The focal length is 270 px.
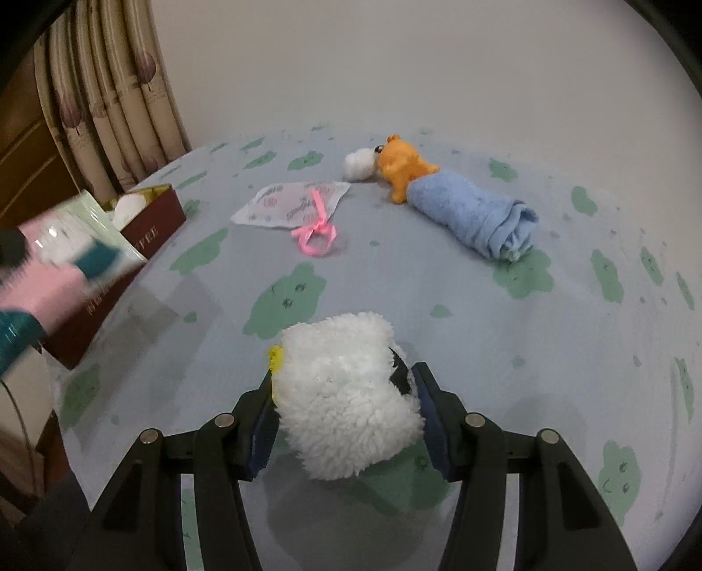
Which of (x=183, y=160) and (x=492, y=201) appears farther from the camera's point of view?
(x=183, y=160)

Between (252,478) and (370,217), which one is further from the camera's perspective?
(370,217)

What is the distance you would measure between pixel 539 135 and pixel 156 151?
1045 mm

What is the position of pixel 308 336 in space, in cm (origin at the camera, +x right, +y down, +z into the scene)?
(-1.5, 1.4, 9.5)

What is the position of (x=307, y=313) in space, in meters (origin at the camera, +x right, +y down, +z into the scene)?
(-0.026, 0.010, 0.168)

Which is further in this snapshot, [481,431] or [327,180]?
[327,180]

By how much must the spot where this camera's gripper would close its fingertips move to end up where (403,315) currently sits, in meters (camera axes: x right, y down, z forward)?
(0.031, -0.026, 0.031)

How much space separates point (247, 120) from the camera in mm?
539

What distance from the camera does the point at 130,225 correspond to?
20.1cm

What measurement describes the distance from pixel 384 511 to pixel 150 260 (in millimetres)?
303

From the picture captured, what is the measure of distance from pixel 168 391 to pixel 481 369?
18.8 cm

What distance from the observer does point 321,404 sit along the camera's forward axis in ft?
0.251

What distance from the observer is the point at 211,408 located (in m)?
0.129

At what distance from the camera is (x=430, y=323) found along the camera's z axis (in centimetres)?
15.4

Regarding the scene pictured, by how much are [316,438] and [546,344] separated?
0.478ft

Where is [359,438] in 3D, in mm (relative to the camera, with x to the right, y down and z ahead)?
(3, 42, 75)

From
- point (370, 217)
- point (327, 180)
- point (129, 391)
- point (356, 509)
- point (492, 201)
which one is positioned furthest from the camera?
point (327, 180)

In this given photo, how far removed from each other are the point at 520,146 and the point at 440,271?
0.317 metres

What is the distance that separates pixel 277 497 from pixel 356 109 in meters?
0.539

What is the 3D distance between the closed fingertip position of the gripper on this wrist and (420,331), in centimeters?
4.8

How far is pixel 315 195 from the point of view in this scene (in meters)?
0.245

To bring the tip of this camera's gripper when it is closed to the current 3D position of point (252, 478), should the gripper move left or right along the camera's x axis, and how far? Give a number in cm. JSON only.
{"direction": "left", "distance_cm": 2.9}

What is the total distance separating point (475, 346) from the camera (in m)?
0.141

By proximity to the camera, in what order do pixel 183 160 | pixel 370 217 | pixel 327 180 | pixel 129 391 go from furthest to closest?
pixel 183 160
pixel 327 180
pixel 370 217
pixel 129 391

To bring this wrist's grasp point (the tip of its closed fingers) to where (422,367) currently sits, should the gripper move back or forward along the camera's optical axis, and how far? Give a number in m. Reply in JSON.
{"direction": "back", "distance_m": 0.026}

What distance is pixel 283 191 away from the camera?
10.14 inches

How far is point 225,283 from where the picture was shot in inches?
7.70
